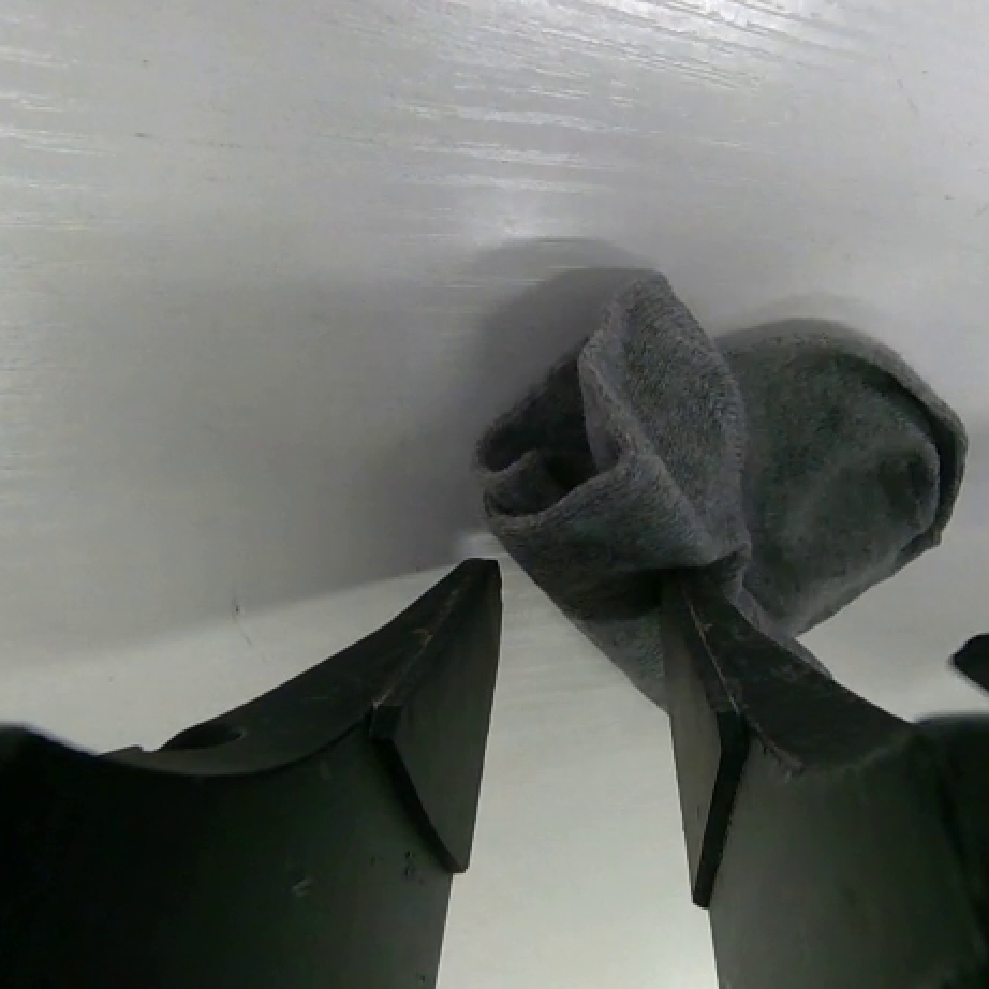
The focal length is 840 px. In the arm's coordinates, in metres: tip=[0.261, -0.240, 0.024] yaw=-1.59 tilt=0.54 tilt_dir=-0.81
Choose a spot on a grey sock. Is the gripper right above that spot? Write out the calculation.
Grey sock: at (784, 462)
Going straight down, the gripper lands at: (578, 577)
Gap right in the picture: about 0.048 m
Gap up in the picture: about 0.009 m
Picture right, in the arm's axes = (cos(yaw), sin(yaw)) = (cos(-1.59), sin(-1.59)) = (-0.019, -1.000)
Picture up, in the arm's axes = (-sin(yaw), cos(yaw)) = (1.000, -0.019)
Move = gap right * picture right + gap up * picture up = 0.048 * (-0.019, -1.000) + 0.009 * (1.000, -0.019) = (0.008, -0.048) m
Goal = tip + move = (0.261, -0.240) + (0.008, -0.048) = (0.269, -0.288) m
Length of the move = sqrt(0.008^2 + (-0.048)^2) = 0.049 m
Lined up (within 0.02 m)? 0.049 >= 0.02, so no
